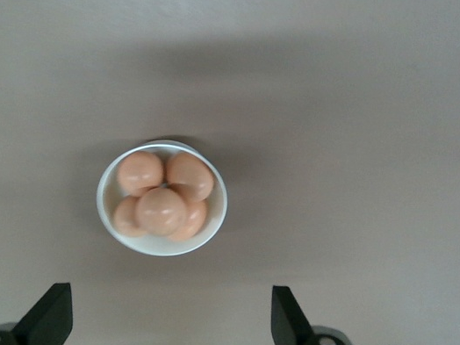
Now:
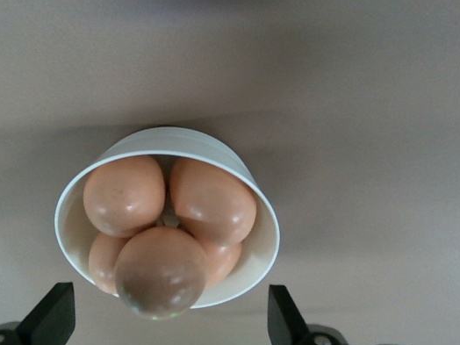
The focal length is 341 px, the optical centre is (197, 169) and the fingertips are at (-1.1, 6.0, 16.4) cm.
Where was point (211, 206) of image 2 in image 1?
[188, 176]
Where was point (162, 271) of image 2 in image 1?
[160, 206]
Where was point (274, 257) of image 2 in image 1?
[224, 214]
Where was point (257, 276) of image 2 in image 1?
[214, 229]
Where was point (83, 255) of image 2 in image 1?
[111, 216]
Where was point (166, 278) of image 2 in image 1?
[161, 210]
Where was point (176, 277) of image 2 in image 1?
[168, 210]
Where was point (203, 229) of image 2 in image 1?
[182, 188]
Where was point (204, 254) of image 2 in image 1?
[183, 202]
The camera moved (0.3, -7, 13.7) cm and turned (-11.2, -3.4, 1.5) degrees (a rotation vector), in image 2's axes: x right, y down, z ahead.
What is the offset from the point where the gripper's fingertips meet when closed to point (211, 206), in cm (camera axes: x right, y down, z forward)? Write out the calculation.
In image 1: (188, 176)
Lens distortion: small
With the camera's turn undone = (188, 176) rotated by (11.2, 3.4, -1.5) degrees = (208, 109)
Parallax in y = 109 − 206 = -97 px
Pixels from centre = 109 − 169 = -60 px
Depth = (focal length × move down − pixels from centre × move ahead) / parallax = (341 × (-7) − (-60) × 13.7) / (-97) = (-2387 − (-822)) / (-97) = -1565 / (-97) = 16.1 cm
Right of the camera = (x − centre x) × depth / focal length = (211 − 197) × 16.1 / 341 = 0.7 cm
Down from the camera = (y − centre y) × depth / focal length = (206 − 169) × 16.1 / 341 = 1.7 cm
Offset = (right, down, depth) − fingertips = (0.7, 1.7, 16.1) − (-1.1, 6.0, 16.4) = (1.8, -4.3, -0.3) cm
Between the fingers? no
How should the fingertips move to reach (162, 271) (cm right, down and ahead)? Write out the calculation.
In image 1: (160, 206)
Lens distortion: small
With the camera's turn undone = (160, 206) rotated by (11.2, 3.4, -1.5) degrees = (181, 140)
Parallax in y = 140 − 271 = -131 px
Pixels from centre = 140 − 169 = -29 px
Depth = (focal length × move down − pixels from centre × move ahead) / parallax = (341 × (-7) − (-29) × 13.7) / (-131) = (-2387 − (-397.3)) / (-131) = -1989.7 / (-131) = 15.2 cm
Right of the camera = (x − centre x) × depth / focal length = (162 − 197) × 15.2 / 341 = -1.6 cm
Down from the camera = (y − centre y) × depth / focal length = (271 − 169) × 15.2 / 341 = 4.5 cm
Offset = (right, down, depth) − fingertips = (-1.6, 4.5, 15.2) − (-1.1, 6.0, 16.4) = (-0.5, -1.5, -1.2) cm
Between the fingers? maybe
